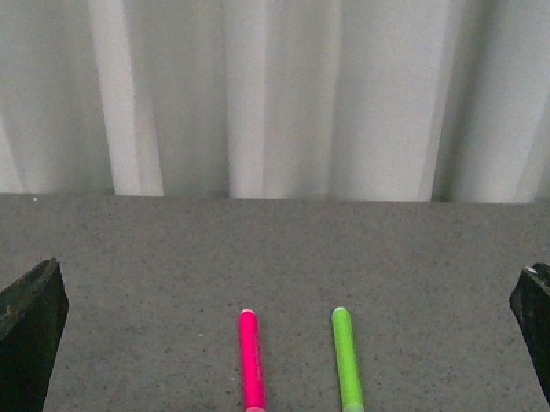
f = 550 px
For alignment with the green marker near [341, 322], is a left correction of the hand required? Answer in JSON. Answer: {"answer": false}
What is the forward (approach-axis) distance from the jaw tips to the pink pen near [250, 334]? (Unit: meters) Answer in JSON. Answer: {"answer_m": 0.243}
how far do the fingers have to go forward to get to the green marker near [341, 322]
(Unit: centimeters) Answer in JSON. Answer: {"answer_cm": 25.6}
